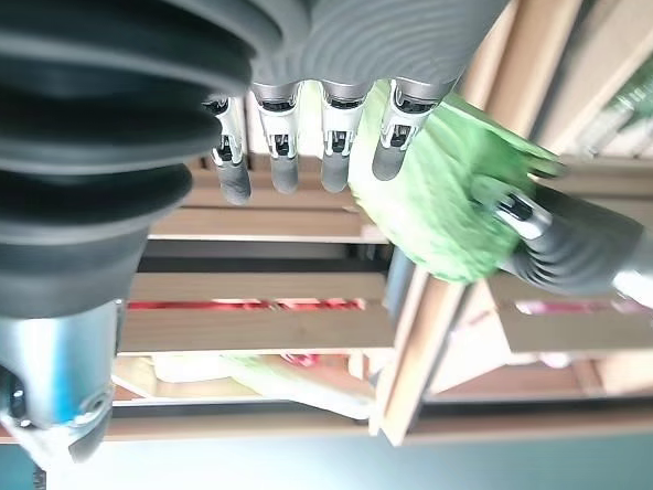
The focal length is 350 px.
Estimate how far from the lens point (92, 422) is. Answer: 7.0 cm
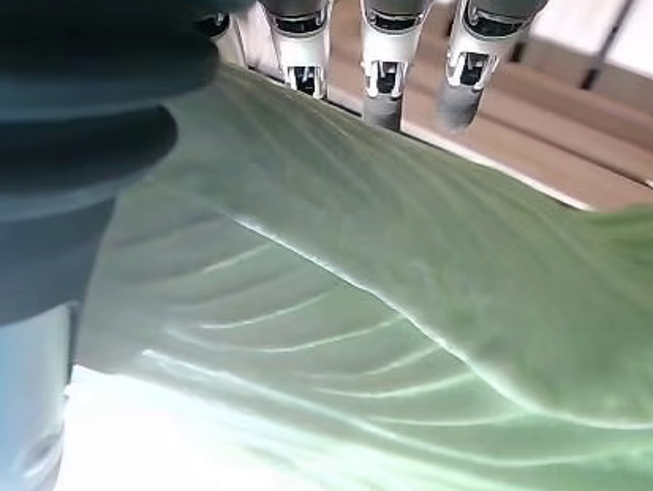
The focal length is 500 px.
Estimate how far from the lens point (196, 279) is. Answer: 9.4 cm
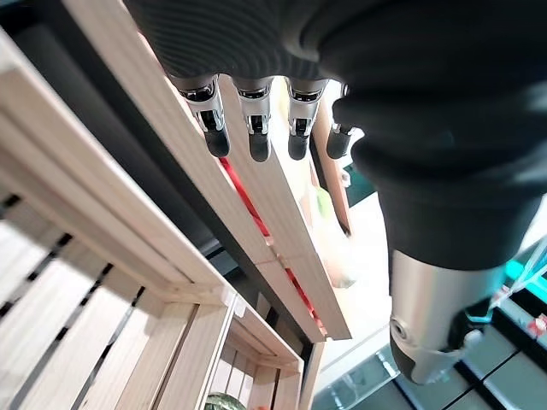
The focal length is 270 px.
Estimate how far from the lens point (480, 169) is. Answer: 5.6 cm
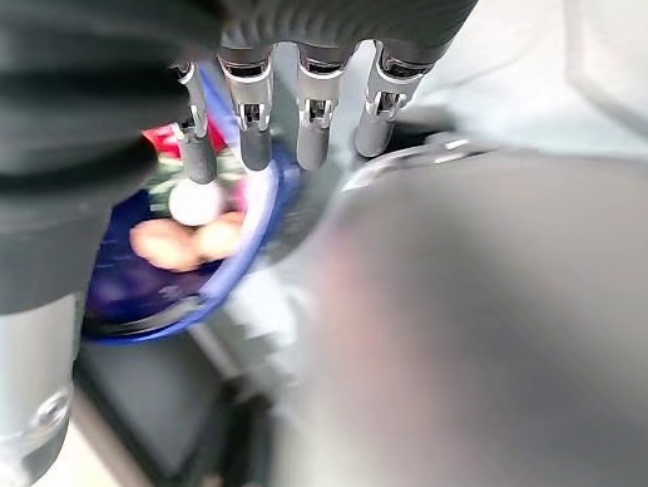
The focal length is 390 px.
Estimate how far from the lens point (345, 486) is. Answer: 11.2 cm
